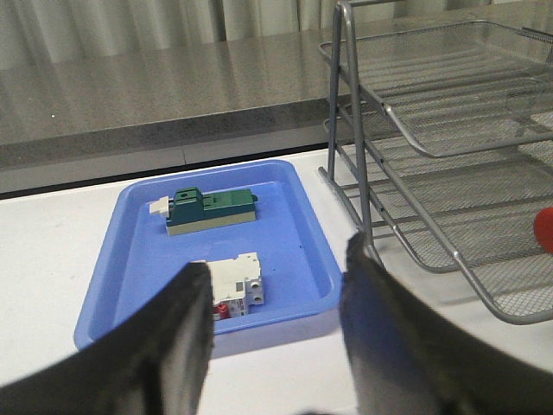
### How far does the camera sit from the spot at x=321, y=345? [cm] Number only.
39.7

### So how far away from us is the spot at x=480, y=244 in this picture? [cm] Number only.
47.2

### Could you check if the spot at x=369, y=326 is closer to the camera than 7.3 centimeters? True or false?
false

### What depth does the camera see the spot at x=79, y=341 at? [cm] Number only.
39.3

